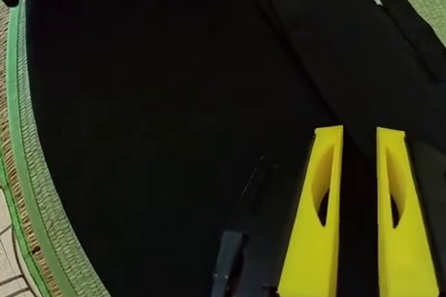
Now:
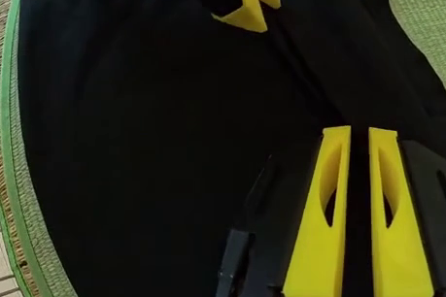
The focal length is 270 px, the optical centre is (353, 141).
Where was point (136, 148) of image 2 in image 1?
[156, 119]
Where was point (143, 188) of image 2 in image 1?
[165, 158]
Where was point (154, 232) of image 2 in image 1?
[178, 201]
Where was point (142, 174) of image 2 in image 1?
[163, 144]
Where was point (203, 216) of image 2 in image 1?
[228, 182]
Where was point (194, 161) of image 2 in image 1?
[217, 128]
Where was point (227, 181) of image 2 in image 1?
[251, 145]
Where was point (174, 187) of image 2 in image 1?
[197, 155]
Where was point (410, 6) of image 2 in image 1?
out of view
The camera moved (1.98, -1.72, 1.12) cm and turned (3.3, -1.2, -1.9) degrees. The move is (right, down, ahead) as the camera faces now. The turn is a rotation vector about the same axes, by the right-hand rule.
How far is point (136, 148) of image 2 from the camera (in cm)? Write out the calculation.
In image 1: (156, 119)
Lens distortion: too large to triangulate
Depth by eye: about 16.9 cm
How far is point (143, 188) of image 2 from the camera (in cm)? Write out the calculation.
In image 1: (165, 158)
Lens distortion: too large to triangulate
Depth by eye: about 16.7 cm
